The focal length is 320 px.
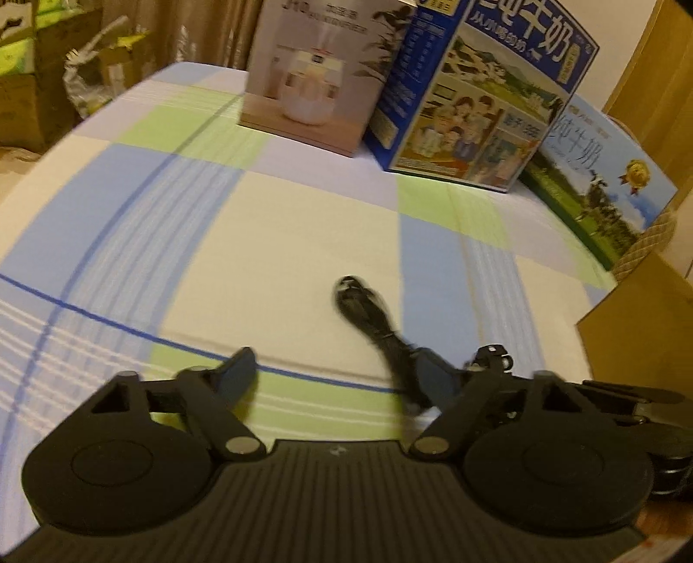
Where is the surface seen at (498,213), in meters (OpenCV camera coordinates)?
(0.203, -0.078, 0.373)

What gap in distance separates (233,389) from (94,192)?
0.667 feet

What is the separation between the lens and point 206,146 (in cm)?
27.3

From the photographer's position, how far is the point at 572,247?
40.6 cm

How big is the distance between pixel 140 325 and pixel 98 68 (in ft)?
2.881

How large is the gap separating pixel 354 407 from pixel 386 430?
0.075 feet

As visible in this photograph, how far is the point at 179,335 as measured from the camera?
160 mm

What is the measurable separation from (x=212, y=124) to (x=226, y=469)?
13.27 inches

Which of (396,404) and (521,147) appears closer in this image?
(396,404)

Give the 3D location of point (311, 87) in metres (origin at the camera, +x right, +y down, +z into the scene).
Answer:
(-0.026, -0.181, 0.276)

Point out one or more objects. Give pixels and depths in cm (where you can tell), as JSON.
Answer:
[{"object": "checked tablecloth", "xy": [302, 225], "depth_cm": 24.3}, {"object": "green milk carton", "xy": [597, 182], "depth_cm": 38.0}, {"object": "black cable", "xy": [368, 315]}, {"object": "pale humidifier box", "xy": [320, 73], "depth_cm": 26.4}]

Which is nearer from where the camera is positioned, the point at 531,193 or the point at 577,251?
the point at 577,251

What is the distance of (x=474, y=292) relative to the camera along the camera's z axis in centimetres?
25.9

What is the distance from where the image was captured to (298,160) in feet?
0.986

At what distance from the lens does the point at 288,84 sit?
0.900 feet

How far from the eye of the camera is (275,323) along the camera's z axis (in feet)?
0.607

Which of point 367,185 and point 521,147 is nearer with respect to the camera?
point 367,185

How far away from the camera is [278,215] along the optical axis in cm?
24.3
